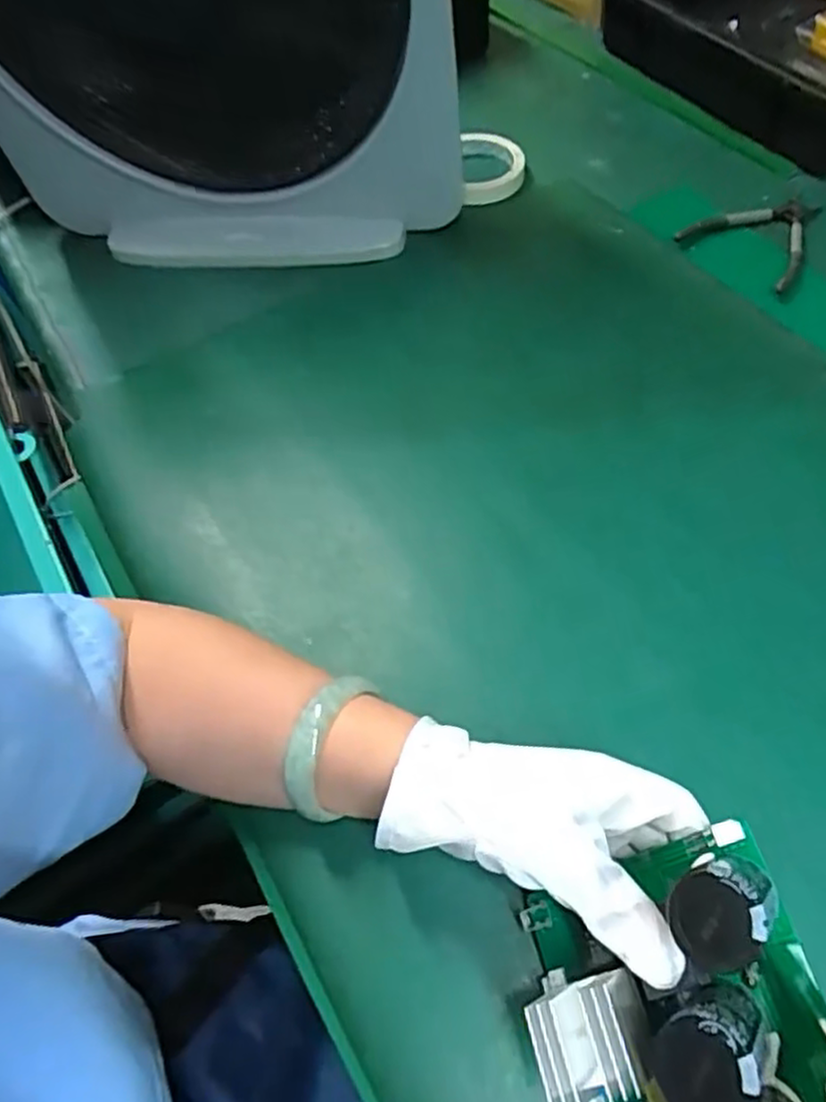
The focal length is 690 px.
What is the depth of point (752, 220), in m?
0.61
